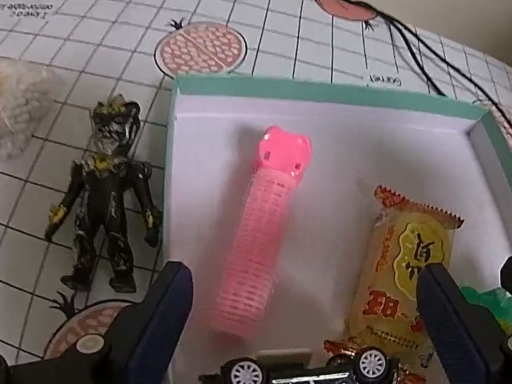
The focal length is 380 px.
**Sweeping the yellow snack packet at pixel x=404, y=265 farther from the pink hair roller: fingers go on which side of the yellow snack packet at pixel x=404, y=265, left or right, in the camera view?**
left

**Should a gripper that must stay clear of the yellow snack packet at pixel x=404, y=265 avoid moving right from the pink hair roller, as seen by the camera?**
yes

